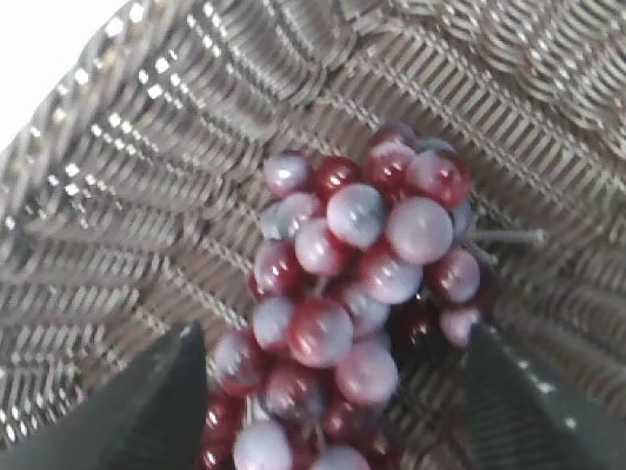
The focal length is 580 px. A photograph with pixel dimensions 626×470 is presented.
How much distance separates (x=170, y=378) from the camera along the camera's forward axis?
3.79 inches

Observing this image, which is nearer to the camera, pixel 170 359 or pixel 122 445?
pixel 122 445

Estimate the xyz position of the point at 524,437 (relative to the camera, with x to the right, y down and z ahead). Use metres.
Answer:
(0.033, 0.031, 0.091)

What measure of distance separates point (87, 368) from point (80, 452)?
0.203 metres

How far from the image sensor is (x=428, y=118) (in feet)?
0.769

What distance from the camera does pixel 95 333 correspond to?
0.850 ft

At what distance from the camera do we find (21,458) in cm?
7.2

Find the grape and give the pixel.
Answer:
[390,277]

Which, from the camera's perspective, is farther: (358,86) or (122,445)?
(358,86)

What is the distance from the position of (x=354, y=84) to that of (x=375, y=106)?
13mm

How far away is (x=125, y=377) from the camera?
9.4 centimetres

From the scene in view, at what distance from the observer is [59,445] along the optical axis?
0.075 m

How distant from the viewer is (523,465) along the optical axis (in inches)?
3.60

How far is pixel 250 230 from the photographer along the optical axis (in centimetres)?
25.1

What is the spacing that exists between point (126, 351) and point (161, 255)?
0.149 feet

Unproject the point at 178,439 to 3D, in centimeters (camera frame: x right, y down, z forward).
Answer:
(-2.3, 3.5, 10.3)
